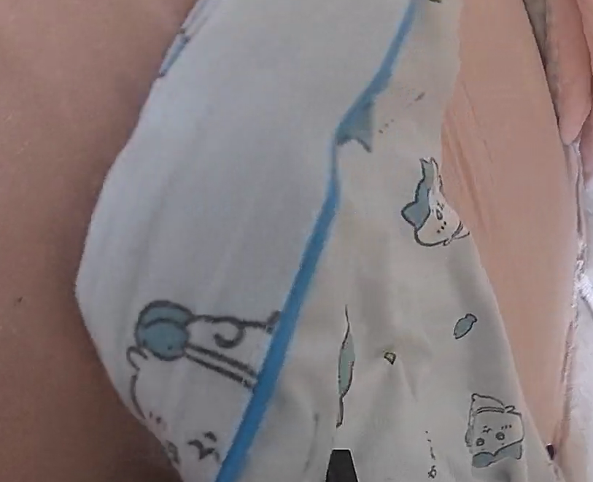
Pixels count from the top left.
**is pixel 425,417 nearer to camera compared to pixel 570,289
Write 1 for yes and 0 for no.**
1

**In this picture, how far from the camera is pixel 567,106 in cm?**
61.4

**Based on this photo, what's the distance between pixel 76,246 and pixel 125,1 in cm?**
5.6

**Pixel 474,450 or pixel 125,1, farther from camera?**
pixel 474,450

